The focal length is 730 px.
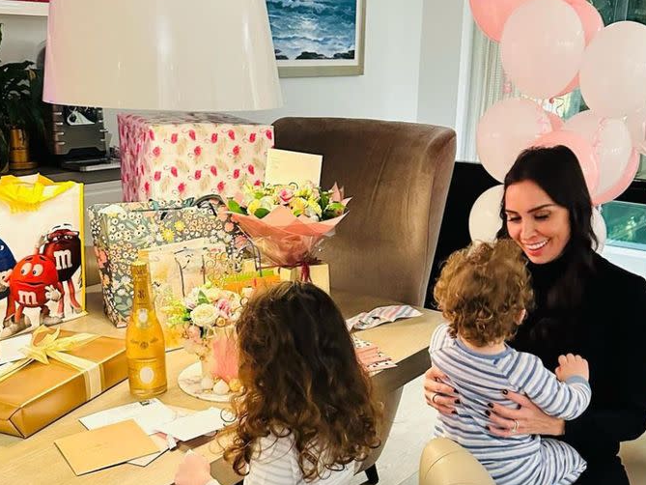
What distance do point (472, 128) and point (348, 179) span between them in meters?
2.53

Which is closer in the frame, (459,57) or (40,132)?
(40,132)

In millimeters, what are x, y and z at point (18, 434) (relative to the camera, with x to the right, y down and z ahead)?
(-501, 316, 1207)

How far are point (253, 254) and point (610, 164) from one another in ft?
4.45

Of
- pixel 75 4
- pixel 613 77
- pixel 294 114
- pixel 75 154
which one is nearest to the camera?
pixel 75 4

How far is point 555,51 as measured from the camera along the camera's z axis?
7.56 ft

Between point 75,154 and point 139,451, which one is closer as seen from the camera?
point 139,451

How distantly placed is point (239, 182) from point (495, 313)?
0.92 m

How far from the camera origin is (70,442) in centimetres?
118

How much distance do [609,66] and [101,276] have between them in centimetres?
164

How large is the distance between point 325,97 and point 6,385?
120 inches

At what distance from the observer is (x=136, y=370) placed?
4.42 ft

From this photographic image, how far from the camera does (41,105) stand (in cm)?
264

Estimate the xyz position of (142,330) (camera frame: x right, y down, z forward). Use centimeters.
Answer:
(-33, 16, 133)

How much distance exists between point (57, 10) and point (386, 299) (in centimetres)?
116

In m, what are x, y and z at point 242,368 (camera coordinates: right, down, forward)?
(-0.12, 0.19, 1.13)

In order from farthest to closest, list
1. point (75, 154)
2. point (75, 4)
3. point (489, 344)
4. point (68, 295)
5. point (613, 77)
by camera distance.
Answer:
point (75, 154) → point (613, 77) → point (68, 295) → point (489, 344) → point (75, 4)

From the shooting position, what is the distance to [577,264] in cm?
159

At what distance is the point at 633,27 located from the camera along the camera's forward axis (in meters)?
2.28

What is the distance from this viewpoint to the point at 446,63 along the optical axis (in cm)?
461

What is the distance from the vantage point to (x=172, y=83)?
43.5 inches

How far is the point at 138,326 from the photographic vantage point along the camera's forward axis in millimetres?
1331

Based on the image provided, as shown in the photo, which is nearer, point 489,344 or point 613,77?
point 489,344
